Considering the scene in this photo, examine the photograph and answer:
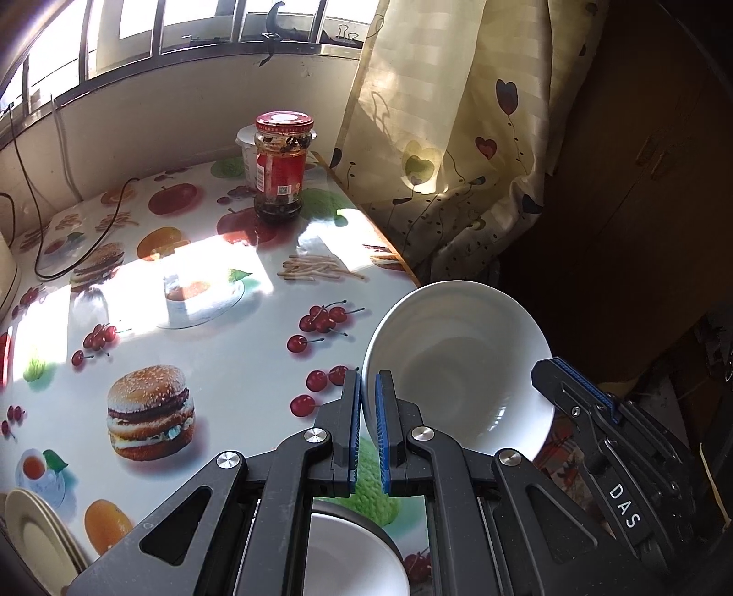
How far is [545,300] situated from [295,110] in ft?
2.834

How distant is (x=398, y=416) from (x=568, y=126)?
902 millimetres

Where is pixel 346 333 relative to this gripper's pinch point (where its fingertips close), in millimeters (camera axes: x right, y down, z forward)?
(-16, -11, 133)

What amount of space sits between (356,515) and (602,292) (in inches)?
34.18

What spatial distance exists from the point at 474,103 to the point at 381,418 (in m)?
0.552

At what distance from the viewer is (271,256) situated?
30.0 cm

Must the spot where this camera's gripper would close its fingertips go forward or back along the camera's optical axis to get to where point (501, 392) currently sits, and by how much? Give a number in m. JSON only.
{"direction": "forward", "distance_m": 0.019}

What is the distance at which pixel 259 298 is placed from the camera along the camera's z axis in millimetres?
264

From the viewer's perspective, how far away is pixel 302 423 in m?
0.205

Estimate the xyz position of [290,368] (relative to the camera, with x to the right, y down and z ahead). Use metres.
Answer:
(-0.063, 0.051, 0.230)

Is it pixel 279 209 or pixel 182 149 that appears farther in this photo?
pixel 182 149

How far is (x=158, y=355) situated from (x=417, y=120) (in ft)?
1.475

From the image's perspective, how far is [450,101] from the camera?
315 mm

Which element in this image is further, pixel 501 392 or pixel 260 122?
pixel 260 122

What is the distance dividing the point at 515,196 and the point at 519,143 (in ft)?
0.341

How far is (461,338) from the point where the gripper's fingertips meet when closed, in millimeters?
64

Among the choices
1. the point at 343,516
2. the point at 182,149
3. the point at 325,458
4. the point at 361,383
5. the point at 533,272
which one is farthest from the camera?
the point at 533,272

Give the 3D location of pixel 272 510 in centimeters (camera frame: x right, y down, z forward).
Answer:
(-2.0, 4.5, 4.8)

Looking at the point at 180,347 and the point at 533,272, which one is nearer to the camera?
the point at 180,347

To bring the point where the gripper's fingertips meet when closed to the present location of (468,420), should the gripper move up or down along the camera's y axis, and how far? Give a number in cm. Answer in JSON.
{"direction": "down", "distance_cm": 3.3}

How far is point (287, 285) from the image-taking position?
281mm

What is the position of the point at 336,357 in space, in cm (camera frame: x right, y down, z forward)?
(-2.5, 4.4, 24.7)

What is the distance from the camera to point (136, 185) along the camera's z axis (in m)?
0.330

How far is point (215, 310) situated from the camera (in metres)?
0.244

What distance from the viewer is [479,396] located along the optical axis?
0.507 ft

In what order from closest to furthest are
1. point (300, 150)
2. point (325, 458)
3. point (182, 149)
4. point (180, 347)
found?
point (325, 458)
point (180, 347)
point (300, 150)
point (182, 149)

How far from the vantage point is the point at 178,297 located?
0.790 feet
